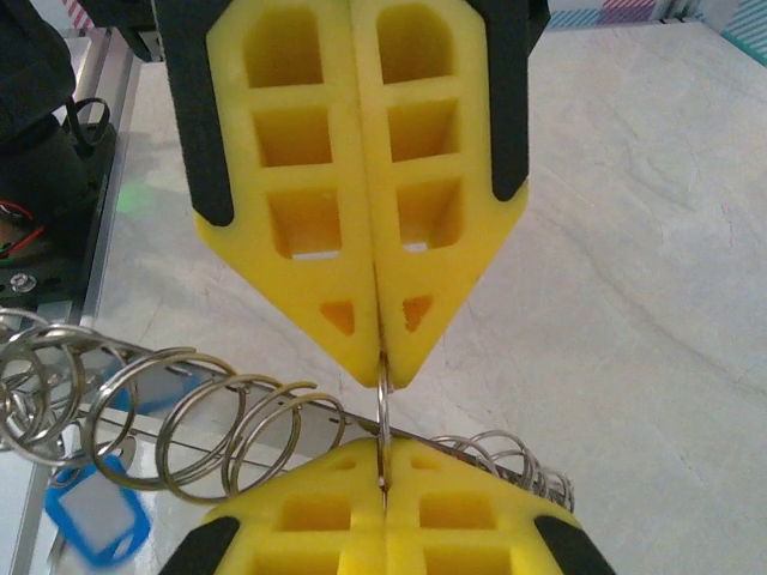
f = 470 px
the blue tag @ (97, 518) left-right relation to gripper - left
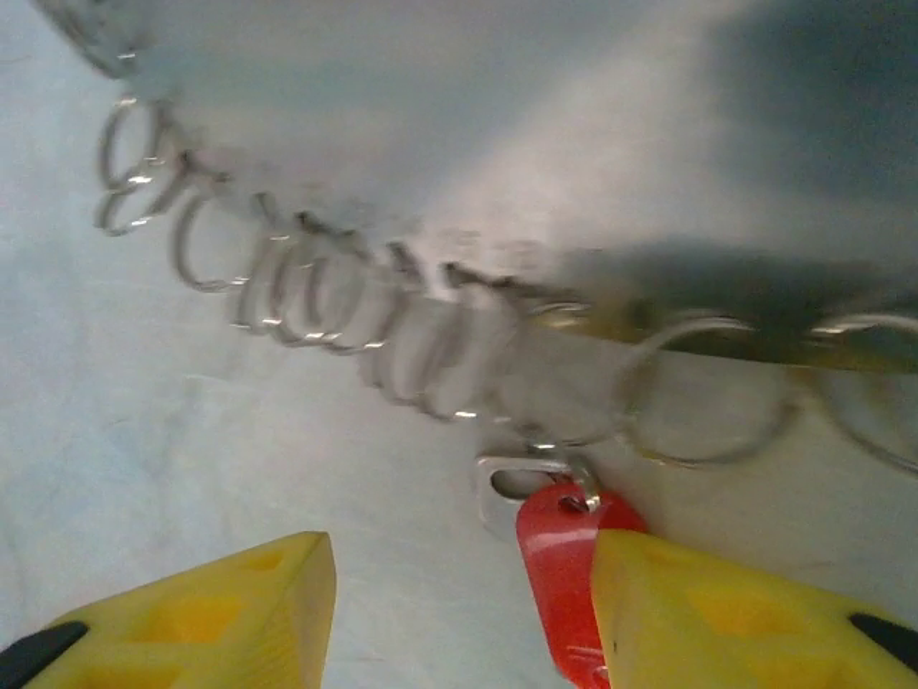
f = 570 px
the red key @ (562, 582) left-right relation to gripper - right
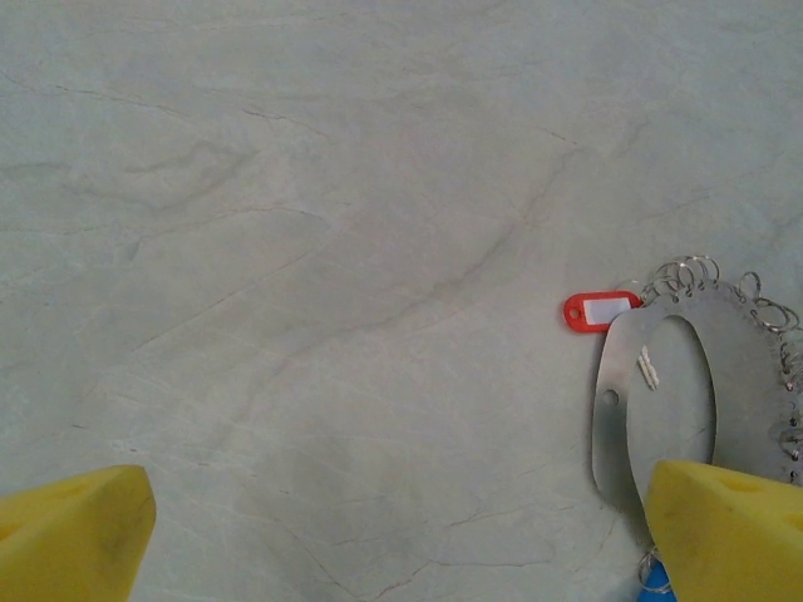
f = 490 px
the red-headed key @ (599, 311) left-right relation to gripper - right
